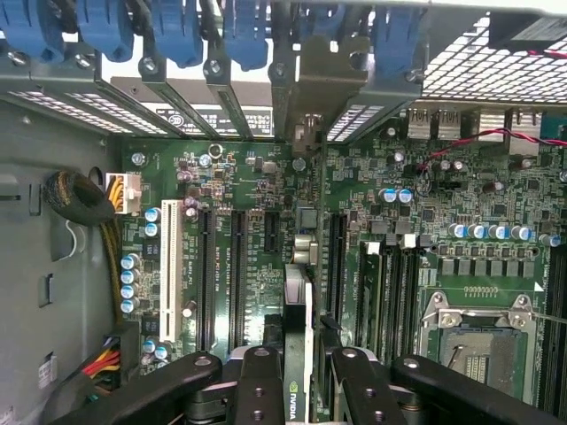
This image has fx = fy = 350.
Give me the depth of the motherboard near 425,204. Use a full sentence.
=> The motherboard near 425,204 lies at roughly 0.220 m from the camera.
